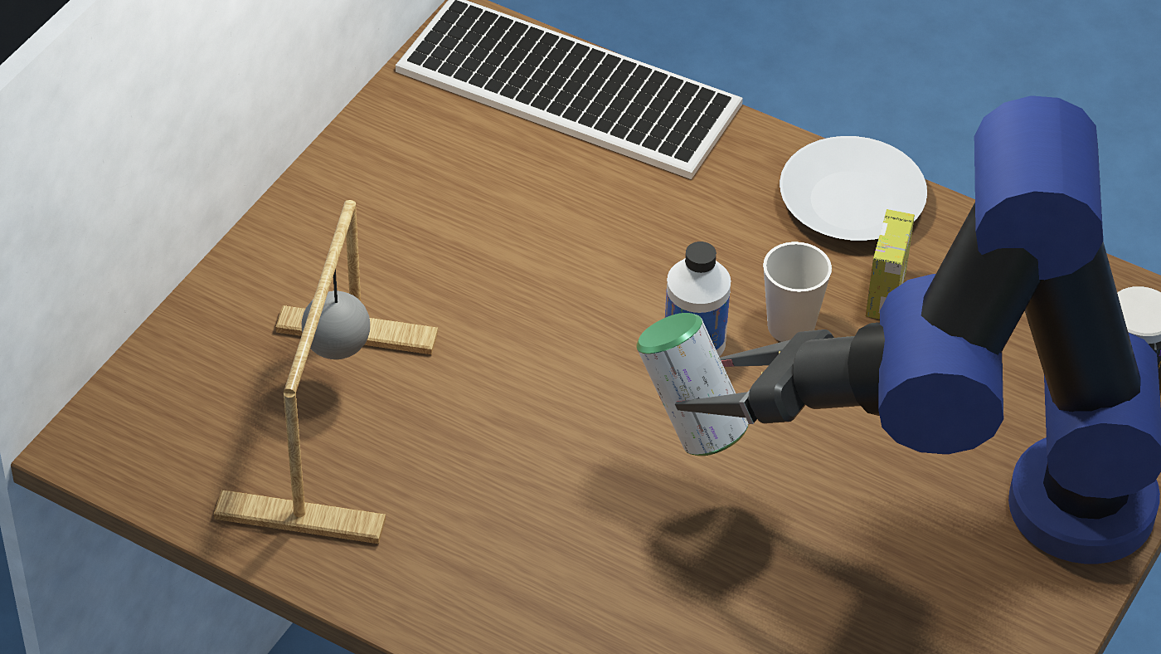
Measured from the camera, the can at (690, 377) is 8.8 ft away.
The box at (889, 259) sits 9.6 ft from the camera.
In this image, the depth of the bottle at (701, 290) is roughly 9.4 ft.
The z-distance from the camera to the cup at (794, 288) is 9.7 ft.
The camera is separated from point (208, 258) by 9.9 ft.
